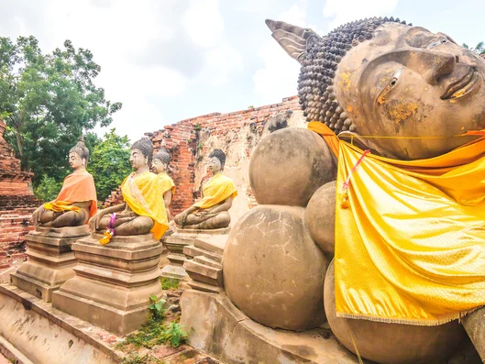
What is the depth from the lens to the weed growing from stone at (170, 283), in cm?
358.2
